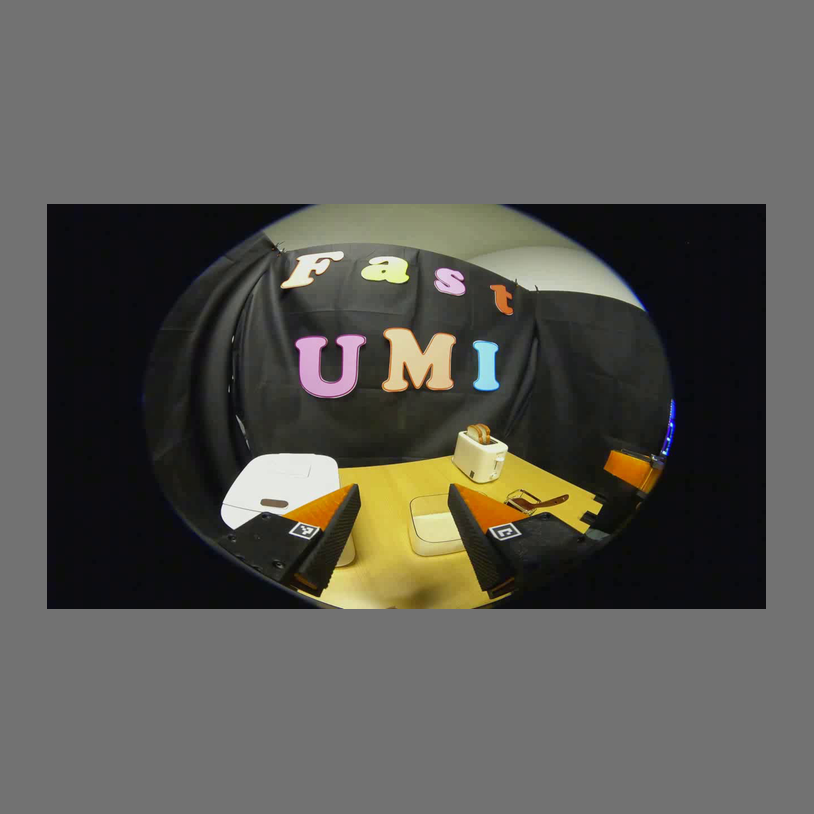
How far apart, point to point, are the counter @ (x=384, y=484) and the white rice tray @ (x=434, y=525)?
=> 25.4 cm.
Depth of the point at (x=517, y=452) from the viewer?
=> 90.1 cm.
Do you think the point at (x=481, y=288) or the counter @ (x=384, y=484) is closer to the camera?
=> The counter @ (x=384, y=484).
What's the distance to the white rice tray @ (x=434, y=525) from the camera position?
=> 34.6 cm.
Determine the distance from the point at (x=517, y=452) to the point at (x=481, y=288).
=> 107.2 cm.
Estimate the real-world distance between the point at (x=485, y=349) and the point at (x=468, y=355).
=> 10.6 cm.
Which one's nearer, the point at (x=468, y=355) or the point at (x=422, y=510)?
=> The point at (x=422, y=510).
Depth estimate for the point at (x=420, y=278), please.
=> 61.1 cm.
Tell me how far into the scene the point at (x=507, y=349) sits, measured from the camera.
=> 78.1 cm.
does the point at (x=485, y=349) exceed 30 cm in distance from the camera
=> Yes.
